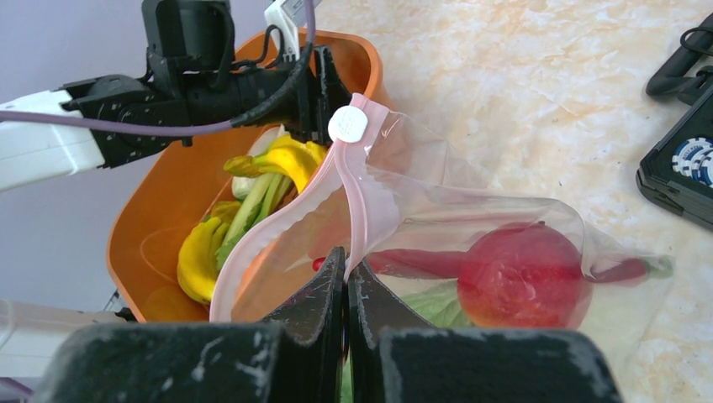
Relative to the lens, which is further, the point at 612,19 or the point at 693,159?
the point at 612,19

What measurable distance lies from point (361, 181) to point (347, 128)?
0.023 m

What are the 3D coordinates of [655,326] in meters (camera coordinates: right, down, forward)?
(0.260, 0.106, 0.313)

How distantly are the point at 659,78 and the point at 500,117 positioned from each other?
0.526 ft

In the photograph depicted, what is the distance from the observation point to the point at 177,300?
1.490 feet

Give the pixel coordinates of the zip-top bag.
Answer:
[472,201]

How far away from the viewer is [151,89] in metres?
0.297

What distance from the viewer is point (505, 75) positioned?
48.9cm

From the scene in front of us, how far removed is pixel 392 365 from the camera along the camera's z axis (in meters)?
0.033

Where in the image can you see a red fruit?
[521, 273]

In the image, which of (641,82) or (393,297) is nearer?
(393,297)

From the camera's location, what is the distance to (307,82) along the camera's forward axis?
1.185 feet

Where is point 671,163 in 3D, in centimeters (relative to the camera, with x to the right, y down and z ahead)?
(27.5, -3.6, 31.4)

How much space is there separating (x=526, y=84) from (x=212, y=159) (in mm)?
452

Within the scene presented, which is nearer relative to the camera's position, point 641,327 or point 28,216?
point 641,327

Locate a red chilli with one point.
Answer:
[420, 262]

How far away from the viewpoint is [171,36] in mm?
292

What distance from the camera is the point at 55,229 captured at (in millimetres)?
595

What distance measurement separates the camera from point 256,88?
1.144 feet

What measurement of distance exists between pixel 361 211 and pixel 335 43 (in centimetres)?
34.1
